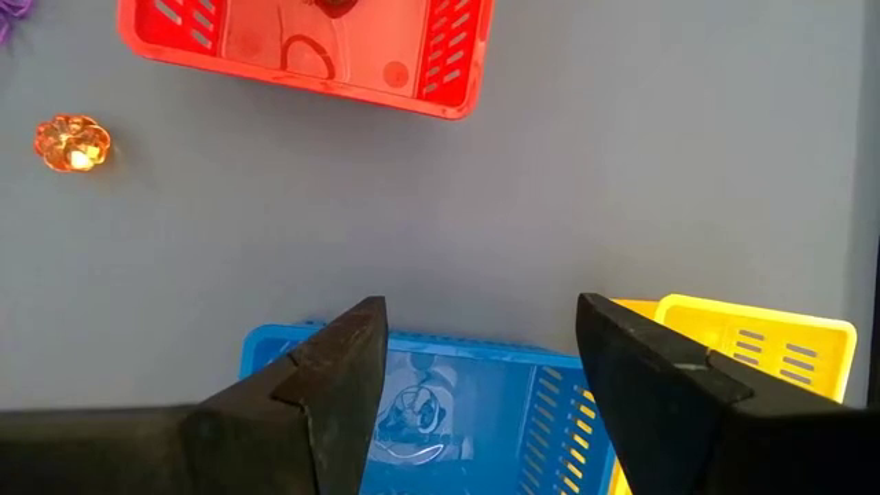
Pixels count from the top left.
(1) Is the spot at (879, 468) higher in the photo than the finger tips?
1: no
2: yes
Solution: 1
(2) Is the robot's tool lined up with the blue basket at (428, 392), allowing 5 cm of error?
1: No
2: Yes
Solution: 1
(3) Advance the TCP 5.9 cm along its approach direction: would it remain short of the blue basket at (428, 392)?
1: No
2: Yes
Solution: 2
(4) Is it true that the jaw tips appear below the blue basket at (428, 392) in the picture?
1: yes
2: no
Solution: 2
